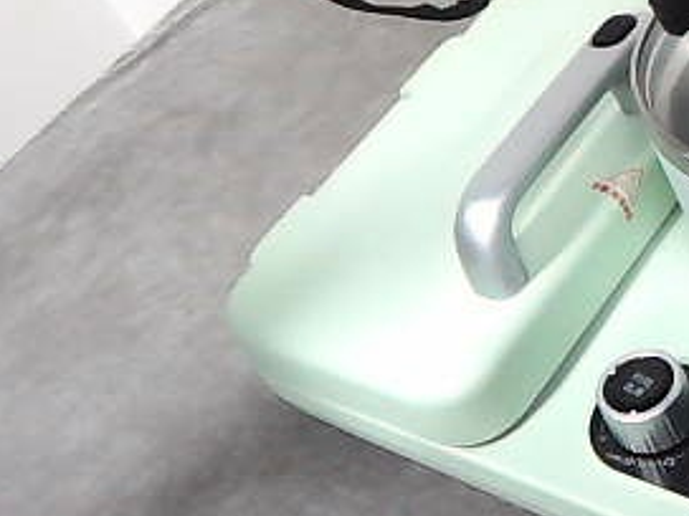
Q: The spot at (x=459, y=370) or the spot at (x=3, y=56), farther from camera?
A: The spot at (x=3, y=56)
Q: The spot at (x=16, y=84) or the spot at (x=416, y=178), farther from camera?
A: The spot at (x=16, y=84)
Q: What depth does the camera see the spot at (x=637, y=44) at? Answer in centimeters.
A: Around 45.5cm
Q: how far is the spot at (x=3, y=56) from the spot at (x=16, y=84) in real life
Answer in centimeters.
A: Around 3.9cm
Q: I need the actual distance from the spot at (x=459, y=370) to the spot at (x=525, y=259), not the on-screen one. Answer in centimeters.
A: Around 5.1cm
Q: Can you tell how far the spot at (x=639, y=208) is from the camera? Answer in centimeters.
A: Around 46.4cm
